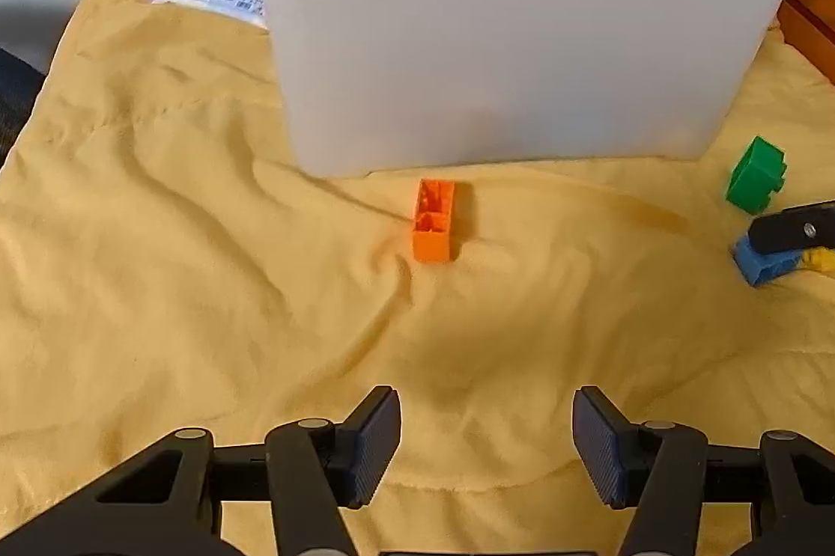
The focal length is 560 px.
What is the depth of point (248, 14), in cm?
35.2
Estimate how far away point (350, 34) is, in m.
0.209
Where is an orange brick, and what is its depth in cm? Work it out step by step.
Position in the image: (435, 220)
Opposite edges: (431, 261), (434, 180)
Apparent span = √((434 - 431)² + (261 - 180)²) = 81 px
Physical span ≈ 3.7 cm
Distance = focal length · physical span / apparent span = 560 · 3.7 / 81 = 25.6 cm
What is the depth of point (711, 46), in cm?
24.8
